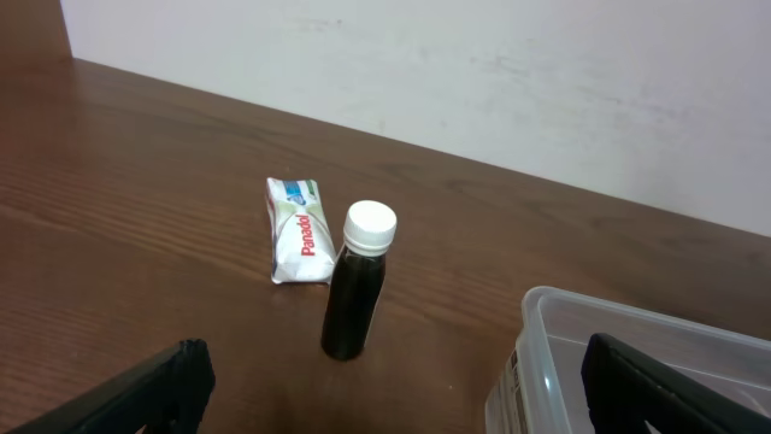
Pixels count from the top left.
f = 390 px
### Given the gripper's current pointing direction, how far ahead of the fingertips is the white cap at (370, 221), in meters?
0.128m

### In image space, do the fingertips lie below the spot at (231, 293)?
yes

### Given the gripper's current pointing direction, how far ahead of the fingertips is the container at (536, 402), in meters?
0.040m

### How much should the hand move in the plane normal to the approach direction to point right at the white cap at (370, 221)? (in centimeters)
1.0cm left / 2.7cm down

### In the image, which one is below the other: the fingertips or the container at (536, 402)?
the container at (536, 402)

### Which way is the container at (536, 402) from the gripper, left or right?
right

